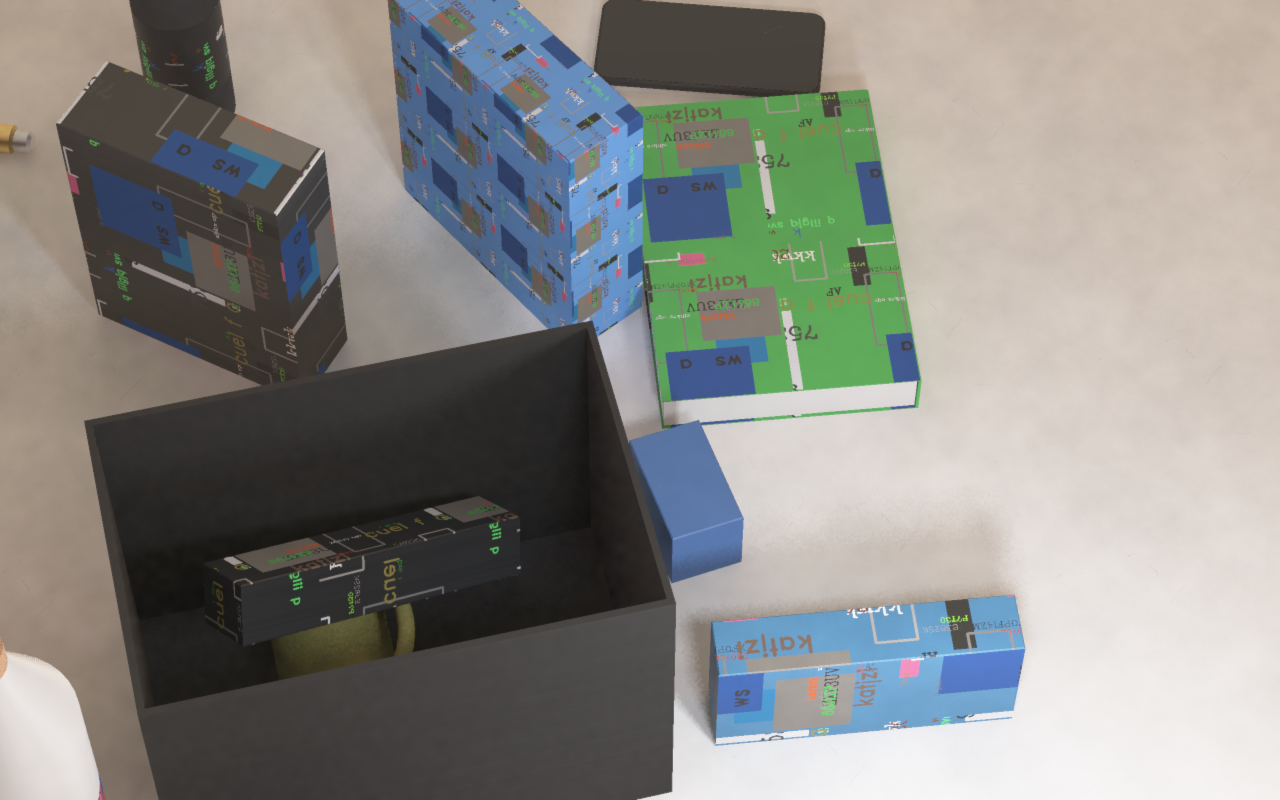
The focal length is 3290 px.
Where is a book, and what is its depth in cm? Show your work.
Location: (772, 261)
Edge pixels: (642, 268), (896, 247)
Apparent size = √((896 - 642)² + (268 - 247)²) = 255 px
Real size ≈ 17.0 cm
Distance = focal length × real size / apparent size = 3290 × 17.0 / 255 = 219.3 cm
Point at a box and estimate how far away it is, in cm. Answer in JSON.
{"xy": [522, 156], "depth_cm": 206.9}
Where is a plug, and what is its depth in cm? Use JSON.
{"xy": [15, 139], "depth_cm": 226.7}
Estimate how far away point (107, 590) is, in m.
2.078
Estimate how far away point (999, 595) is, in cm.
207.7
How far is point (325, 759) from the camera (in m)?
1.862
